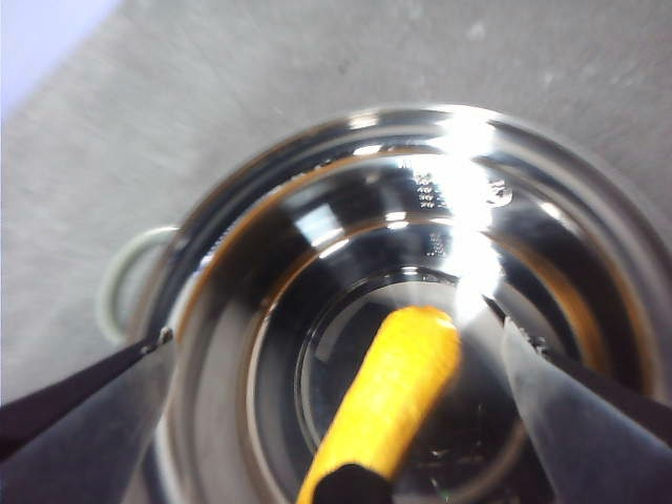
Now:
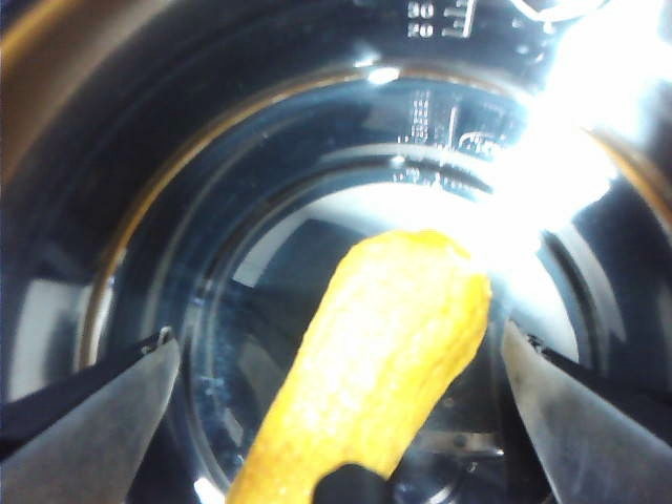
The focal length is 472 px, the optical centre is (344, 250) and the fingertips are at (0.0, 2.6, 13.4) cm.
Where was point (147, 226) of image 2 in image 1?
[287, 294]
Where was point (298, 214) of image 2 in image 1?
[362, 299]
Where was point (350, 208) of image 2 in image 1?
[388, 296]
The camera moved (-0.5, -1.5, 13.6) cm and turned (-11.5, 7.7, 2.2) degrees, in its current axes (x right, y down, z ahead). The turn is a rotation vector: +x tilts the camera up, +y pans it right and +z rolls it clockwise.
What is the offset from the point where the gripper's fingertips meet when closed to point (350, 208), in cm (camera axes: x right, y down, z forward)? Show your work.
Match in image 1: (388, 296)
Lens distortion: too large to triangulate
Depth ≈ 16.0 cm
Right of the camera = (x − centre x) × depth ÷ focal length = (350 − 344) × 16.0 ÷ 472 = 0.2 cm
Down from the camera = (y − centre y) × depth ÷ focal length = (208 − 250) × 16.0 ÷ 472 = -1.4 cm
Offset = (right, down, depth) − fingertips = (0.2, -1.4, 16.0) − (0.0, 2.6, 13.4) = (0.2, -4.0, 2.6) cm
Between the fingers? no
